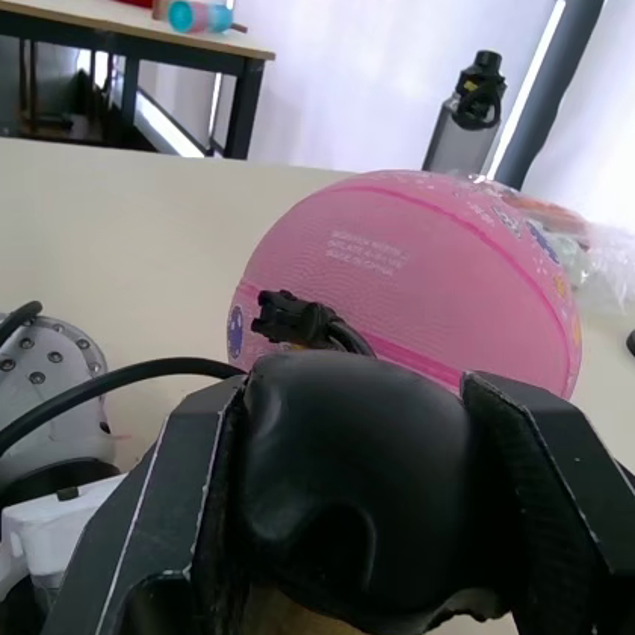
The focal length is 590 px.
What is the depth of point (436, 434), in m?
0.07
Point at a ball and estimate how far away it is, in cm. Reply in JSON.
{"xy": [424, 286], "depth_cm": 23.7}
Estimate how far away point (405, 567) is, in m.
0.07
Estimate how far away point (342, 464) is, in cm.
6.9
